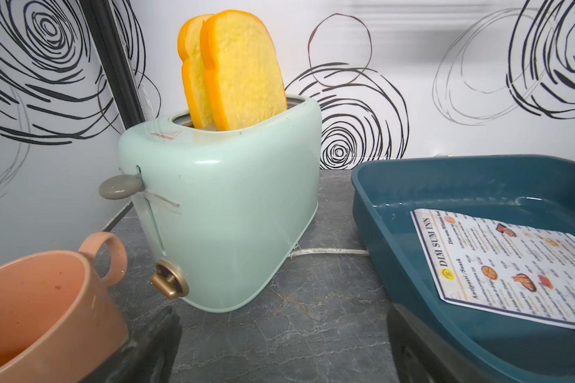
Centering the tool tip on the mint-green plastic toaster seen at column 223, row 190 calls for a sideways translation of 42 millimeters to the left.
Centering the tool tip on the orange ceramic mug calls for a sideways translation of 128 millimeters to the left.
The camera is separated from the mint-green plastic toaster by 157 millimeters.
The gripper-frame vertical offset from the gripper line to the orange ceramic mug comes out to 46 millimeters down.
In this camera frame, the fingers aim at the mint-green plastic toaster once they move up.
